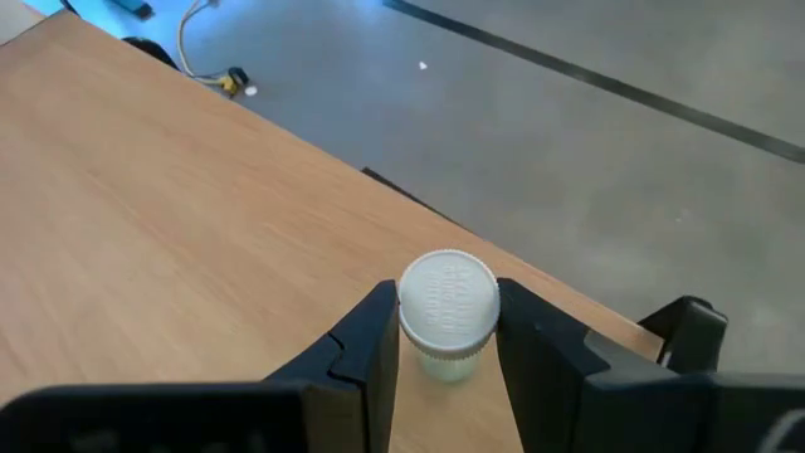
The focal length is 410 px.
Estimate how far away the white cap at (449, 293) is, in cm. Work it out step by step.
Physical size ≈ 2.7 cm
Edges: (449, 249), (449, 359)
Size in pixels = 359 − 249 = 110 px
Distance from the camera = focal length × physical size / size in pixels = 410 × 2.7 / 110 = 10.1 cm
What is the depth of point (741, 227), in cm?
125.0
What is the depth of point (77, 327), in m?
0.165
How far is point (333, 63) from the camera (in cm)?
172.3
